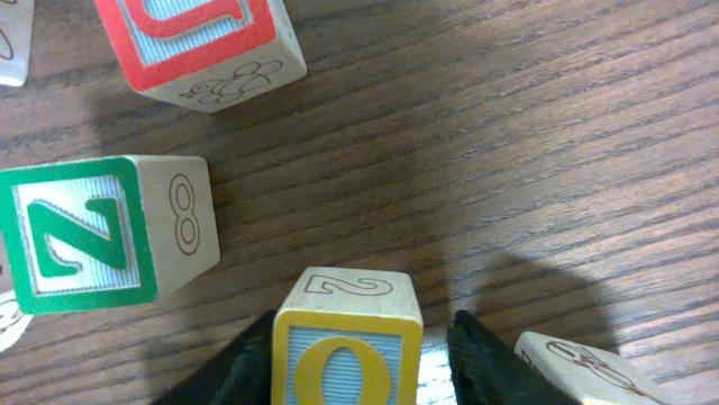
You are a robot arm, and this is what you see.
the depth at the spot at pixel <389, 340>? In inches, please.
I'd say 2.8 inches.
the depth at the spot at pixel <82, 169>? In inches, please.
I'd say 2.7 inches.
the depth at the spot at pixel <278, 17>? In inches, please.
I'd say 2.8 inches.
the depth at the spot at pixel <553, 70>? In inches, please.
I'd say 3.7 inches.
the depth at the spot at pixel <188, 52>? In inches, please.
I'd say 2.6 inches.
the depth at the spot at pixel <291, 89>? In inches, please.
I'd say 3.8 inches.
